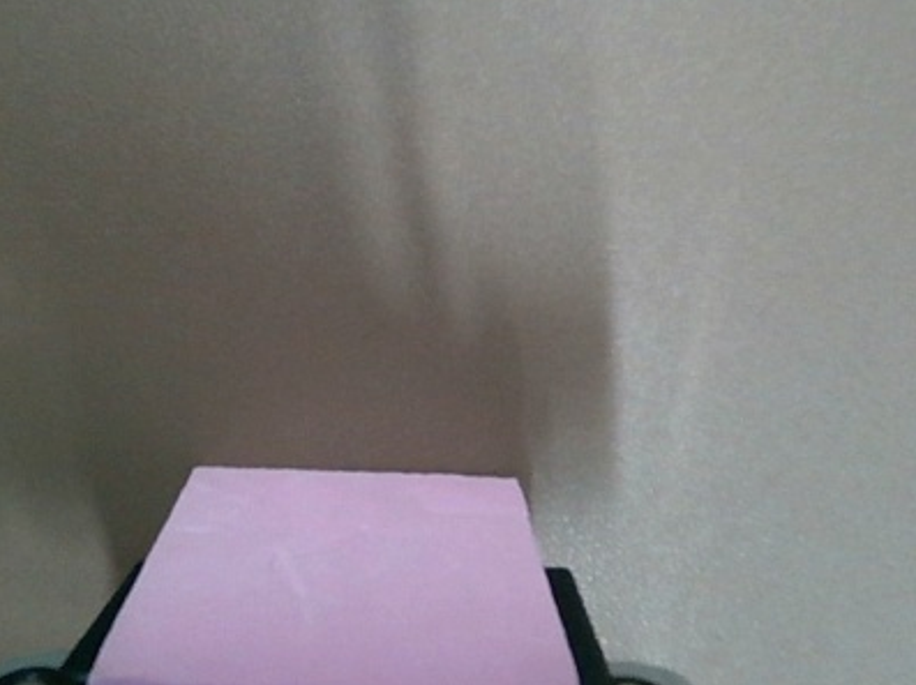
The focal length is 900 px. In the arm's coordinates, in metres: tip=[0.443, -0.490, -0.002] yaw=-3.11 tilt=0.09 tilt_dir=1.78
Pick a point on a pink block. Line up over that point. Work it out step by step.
Pink block: at (333, 621)
Spot straight below the gripper: (354, 618)
Gap right in the image ≈ 0.000 m
Gap up in the image ≈ 0.025 m
Image right, in the arm's axes = (cos(yaw), sin(yaw)) = (cos(-3.11), sin(-3.11)) = (-1.000, -0.032)
Image up, in the arm's axes = (-sin(yaw), cos(yaw)) = (0.032, -1.000)
Move = gap right × image right + gap up × image up = 0.000 × (-1.000, -0.032) + 0.025 × (0.032, -1.000) = (0.001, -0.025) m
Goal = tip + move = (0.443, -0.490) + (0.001, -0.025) = (0.444, -0.515) m
Length of the move = √(0.001² + (-0.025)²) = 0.025 m
Already lined up (within 0.02 m)? 0.025 ≥ 0.02, so no
